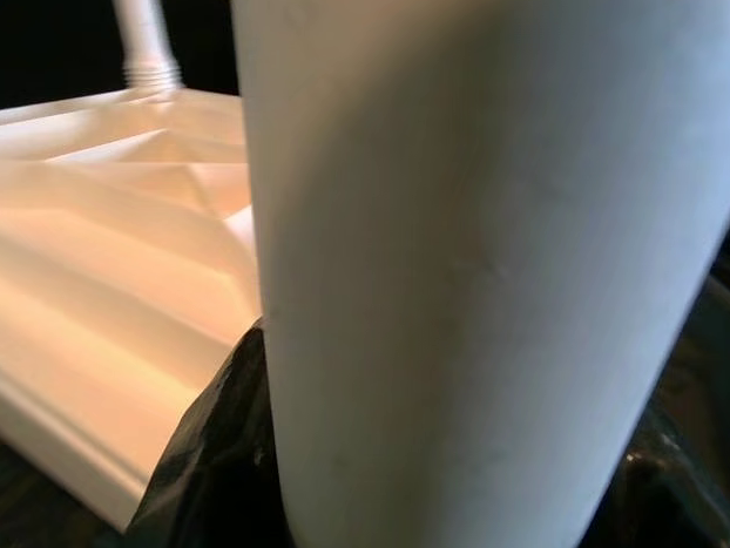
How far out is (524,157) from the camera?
0.150ft

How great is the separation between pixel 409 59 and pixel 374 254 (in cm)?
2.0

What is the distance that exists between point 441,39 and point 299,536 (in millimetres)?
61

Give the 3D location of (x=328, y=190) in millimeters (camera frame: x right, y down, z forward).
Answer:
(-4, -9, 53)

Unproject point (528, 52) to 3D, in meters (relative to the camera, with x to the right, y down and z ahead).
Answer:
(0.015, -0.020, 0.042)

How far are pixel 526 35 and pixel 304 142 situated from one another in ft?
0.081

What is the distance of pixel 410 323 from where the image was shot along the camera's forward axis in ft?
0.177

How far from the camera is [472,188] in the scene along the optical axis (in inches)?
1.85

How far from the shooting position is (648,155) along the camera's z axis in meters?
0.047

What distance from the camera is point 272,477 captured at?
0.201 feet

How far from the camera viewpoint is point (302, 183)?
55mm

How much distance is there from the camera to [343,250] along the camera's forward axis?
0.054 meters

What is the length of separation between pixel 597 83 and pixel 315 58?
2.8cm

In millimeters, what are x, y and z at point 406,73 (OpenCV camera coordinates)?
(4, -19, 45)

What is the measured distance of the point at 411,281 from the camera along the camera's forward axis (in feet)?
0.171

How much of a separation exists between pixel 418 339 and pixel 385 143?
0.022 m

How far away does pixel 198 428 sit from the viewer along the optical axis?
6.1cm
